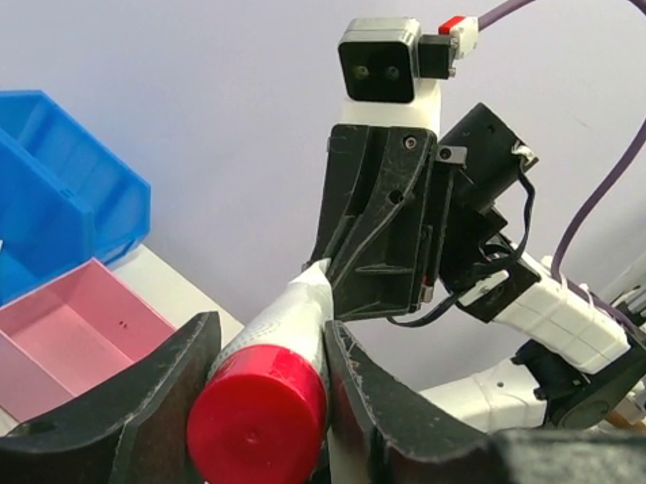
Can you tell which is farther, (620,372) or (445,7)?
(445,7)

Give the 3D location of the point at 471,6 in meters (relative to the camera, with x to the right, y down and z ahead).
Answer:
(0.188, -0.300, 0.703)

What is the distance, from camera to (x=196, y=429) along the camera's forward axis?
0.071m

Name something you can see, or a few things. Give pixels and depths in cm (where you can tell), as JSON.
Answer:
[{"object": "pink box", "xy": [61, 335], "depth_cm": 56.6}, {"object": "red cap", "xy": [259, 429]}]

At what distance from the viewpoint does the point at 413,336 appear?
866 mm

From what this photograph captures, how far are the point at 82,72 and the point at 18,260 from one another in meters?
0.329

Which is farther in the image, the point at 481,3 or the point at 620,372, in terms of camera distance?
the point at 481,3

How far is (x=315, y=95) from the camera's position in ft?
2.486

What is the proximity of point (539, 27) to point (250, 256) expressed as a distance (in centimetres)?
50.9

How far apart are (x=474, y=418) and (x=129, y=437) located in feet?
1.769

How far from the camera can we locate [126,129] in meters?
0.801

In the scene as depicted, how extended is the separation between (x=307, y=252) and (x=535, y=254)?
33.5 cm

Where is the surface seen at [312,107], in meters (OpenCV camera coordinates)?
(-0.015, -0.189, 0.764)

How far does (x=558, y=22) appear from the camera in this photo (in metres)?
0.698

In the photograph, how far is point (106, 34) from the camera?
0.760 meters

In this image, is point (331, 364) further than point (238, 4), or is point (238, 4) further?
point (238, 4)

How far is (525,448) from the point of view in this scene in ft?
0.113

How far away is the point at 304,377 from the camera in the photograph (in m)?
0.097
